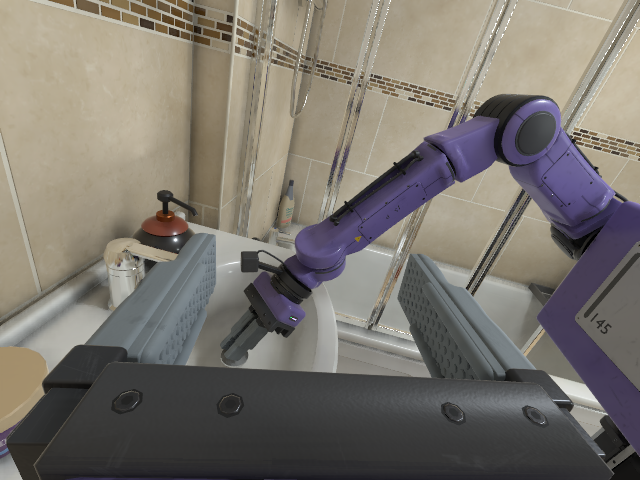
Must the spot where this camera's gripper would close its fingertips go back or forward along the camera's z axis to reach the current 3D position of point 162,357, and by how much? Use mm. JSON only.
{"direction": "back", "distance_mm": 65}

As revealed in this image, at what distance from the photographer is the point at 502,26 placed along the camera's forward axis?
61.0cm

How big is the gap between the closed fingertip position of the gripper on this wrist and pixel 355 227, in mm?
294

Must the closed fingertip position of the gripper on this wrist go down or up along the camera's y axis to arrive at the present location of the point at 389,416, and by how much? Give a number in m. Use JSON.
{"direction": "down", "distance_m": 0.019}

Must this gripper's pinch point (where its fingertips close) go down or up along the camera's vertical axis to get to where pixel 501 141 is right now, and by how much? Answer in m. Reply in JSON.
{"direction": "up", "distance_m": 0.149}

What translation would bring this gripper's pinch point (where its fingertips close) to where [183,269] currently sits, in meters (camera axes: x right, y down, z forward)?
(-0.047, -0.003, -0.042)

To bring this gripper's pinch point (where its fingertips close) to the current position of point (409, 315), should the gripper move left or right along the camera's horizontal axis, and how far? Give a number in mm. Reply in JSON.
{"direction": "right", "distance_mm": 47}

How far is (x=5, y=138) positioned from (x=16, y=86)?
0.06 meters

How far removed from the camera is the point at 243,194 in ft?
2.83

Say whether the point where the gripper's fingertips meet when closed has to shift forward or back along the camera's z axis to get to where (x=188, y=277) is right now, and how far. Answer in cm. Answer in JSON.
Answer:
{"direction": "back", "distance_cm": 4.5}

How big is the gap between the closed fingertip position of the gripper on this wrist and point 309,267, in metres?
0.31

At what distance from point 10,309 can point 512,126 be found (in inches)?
26.81

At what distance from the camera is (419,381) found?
0.216 feet

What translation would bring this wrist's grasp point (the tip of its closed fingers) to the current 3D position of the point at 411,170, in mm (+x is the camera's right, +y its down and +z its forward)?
(133, -113, 274)

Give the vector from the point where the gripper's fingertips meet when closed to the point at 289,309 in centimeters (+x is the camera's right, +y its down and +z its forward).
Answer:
(-4.1, 8.7, 28.4)

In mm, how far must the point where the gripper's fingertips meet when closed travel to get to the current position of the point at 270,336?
497

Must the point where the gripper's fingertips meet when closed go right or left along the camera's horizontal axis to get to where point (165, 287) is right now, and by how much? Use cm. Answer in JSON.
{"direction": "left", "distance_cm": 4.7}

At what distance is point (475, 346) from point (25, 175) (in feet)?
1.57

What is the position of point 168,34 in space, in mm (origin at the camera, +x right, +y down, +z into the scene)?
(-265, -359, 526)

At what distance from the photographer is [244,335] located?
466 mm
